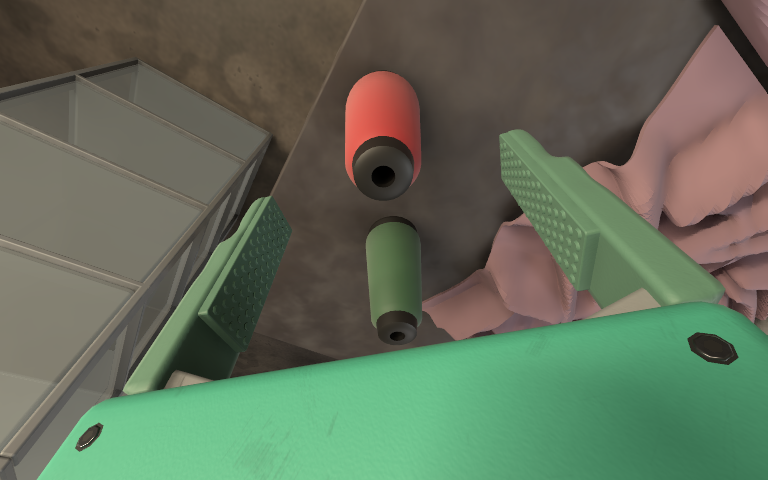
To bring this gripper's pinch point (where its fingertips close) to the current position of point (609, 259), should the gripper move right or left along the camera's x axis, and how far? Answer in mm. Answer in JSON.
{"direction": "right", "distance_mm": 53}

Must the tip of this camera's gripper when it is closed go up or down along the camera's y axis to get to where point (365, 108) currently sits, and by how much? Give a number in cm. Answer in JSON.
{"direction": "up", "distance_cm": 5.0}

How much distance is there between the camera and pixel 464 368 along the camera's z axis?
4.4 centimetres

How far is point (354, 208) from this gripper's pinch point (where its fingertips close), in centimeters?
17.1

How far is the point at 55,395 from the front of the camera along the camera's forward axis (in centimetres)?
32.5

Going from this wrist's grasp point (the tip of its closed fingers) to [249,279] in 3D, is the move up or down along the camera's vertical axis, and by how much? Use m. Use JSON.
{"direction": "down", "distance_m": 0.039}

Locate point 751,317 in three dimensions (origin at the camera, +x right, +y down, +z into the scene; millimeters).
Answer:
(433, 91, 363)

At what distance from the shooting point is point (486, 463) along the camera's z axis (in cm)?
3.5

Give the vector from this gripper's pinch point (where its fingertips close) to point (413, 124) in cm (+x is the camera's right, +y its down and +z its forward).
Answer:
(1.6, -4.0, 2.9)

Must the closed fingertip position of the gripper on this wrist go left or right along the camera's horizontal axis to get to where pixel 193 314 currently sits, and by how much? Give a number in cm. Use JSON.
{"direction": "left", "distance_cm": 5.7}

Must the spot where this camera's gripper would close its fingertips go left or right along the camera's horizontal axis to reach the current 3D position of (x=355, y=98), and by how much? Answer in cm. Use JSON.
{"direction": "left", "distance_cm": 1.9}

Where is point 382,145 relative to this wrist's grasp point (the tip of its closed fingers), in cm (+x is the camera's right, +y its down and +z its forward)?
(-0.1, -2.0, 0.1)

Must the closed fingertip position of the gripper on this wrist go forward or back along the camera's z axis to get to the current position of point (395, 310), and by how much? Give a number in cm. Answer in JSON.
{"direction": "forward", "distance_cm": 9.0}

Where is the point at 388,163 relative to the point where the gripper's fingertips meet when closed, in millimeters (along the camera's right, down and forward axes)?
(2, -12, 4)

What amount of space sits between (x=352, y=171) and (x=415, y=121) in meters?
0.052

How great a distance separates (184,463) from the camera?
45mm

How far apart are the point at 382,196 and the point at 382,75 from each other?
0.107 m

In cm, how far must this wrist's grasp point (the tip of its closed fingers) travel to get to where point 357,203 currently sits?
16.7

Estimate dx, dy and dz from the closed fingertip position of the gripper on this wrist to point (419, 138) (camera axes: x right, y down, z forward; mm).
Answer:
(20, -33, 30)

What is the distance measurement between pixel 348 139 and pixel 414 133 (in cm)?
3.5
